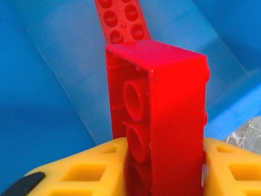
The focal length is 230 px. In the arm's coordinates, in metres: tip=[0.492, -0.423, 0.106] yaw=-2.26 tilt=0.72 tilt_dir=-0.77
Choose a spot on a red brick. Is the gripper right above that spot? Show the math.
Red brick: at (157, 99)
Where the gripper would land: (166, 149)
Gap right in the image ≈ -0.004 m
Gap up in the image ≈ 0.016 m
Image right, in the arm's axes = (cos(yaw), sin(yaw)) = (cos(-2.26), sin(-2.26)) = (-0.636, -0.772)
Image up, in the arm's axes = (-sin(yaw), cos(yaw)) = (0.772, -0.636)
Move = gap right × image right + gap up × image up = -0.004 × (-0.636, -0.772) + 0.016 × (0.772, -0.636) = (0.015, -0.007) m
New position = tip + move = (0.492, -0.423) + (0.015, -0.007) = (0.507, -0.430) m
Distance to move = √(0.015² + (-0.007)²) = 0.017 m
Lined up (within 0.02 m)? 0.017 < 0.02, so yes
